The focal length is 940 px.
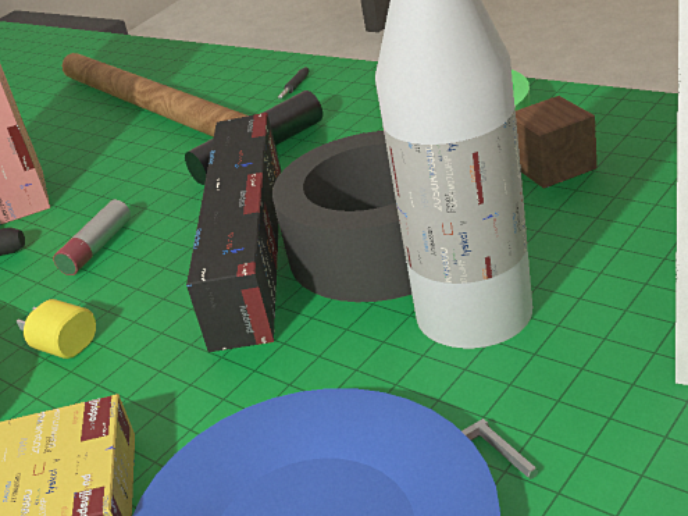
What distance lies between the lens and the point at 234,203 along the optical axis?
54.3 centimetres

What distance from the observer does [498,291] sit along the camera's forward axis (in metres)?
0.456

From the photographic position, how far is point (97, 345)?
0.530 m

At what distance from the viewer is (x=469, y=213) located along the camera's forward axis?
0.429 m

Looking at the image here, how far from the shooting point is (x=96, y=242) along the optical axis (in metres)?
0.608

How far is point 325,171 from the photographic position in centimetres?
56.8

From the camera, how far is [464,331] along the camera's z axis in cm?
46.8

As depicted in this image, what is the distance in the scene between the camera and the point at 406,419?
42.0 centimetres
